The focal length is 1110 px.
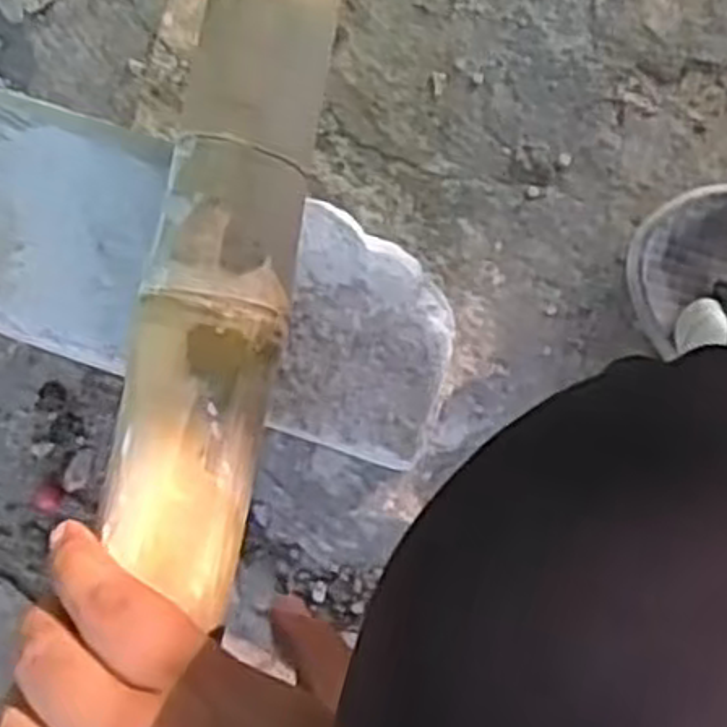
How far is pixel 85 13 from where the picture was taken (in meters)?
0.649

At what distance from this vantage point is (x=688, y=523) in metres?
0.191

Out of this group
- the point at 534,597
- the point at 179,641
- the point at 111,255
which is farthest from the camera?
the point at 111,255

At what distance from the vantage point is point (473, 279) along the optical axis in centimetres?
62.1

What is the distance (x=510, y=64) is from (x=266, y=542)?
0.301 meters

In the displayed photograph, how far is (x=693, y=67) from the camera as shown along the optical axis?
0.616m

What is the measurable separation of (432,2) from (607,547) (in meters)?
0.503

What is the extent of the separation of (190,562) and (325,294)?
0.126 m

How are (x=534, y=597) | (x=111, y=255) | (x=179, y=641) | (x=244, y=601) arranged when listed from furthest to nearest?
(x=244, y=601) → (x=111, y=255) → (x=179, y=641) → (x=534, y=597)

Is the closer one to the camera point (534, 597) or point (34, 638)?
point (534, 597)

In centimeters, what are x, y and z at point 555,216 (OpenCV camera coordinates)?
(10.8, -8.2, 61.8)

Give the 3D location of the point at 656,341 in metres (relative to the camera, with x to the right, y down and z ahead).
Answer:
(0.158, -0.012, 0.596)

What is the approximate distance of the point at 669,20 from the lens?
614 mm

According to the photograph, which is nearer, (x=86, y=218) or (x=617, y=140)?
(x=86, y=218)

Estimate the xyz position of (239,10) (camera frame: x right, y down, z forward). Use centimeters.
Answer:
(-4.4, -12.4, 38.7)

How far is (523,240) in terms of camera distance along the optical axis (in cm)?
61.9

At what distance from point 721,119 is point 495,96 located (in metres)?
0.127

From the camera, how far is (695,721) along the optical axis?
17.6cm

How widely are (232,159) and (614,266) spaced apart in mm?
300

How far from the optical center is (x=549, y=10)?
24.67 inches

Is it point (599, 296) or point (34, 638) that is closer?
point (34, 638)

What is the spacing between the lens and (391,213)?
2.061ft

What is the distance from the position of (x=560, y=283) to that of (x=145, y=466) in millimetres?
321
